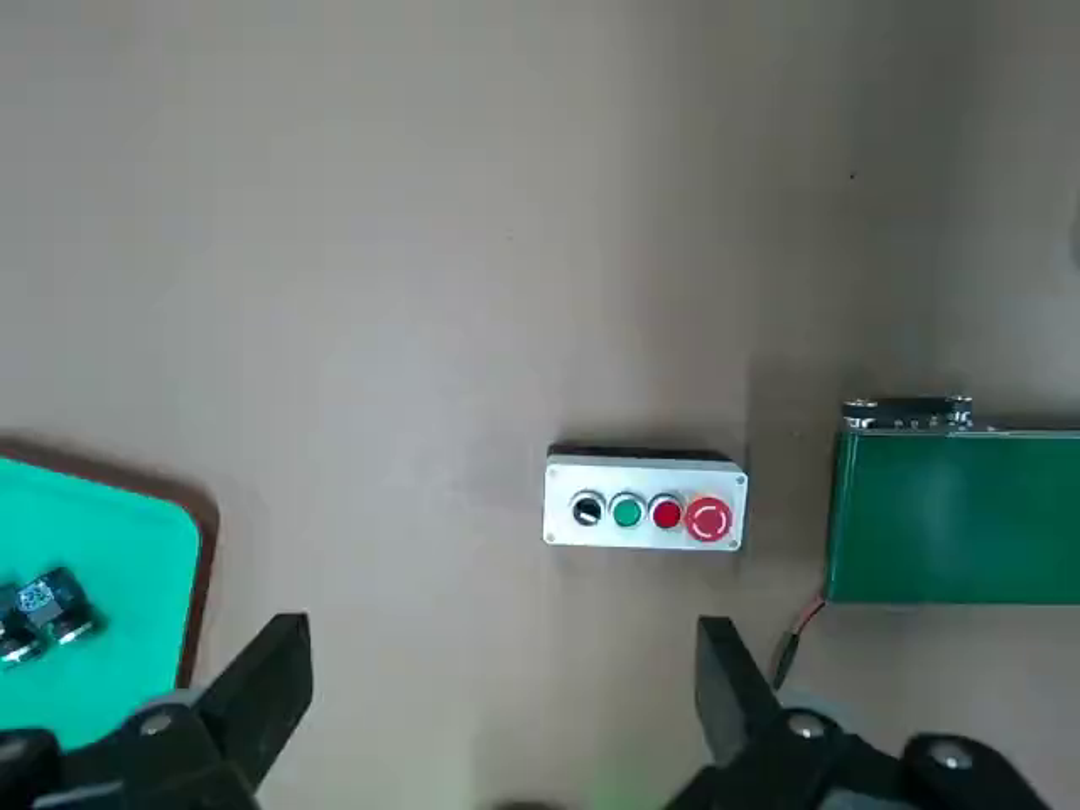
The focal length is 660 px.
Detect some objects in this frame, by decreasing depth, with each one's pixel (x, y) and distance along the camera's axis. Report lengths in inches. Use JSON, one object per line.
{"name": "green tray", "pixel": [134, 556], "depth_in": 24.9}
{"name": "small black metal part", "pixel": [54, 603], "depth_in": 24.3}
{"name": "green rectangular box", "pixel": [945, 515], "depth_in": 21.7}
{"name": "push button control box", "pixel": [593, 496], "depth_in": 21.5}

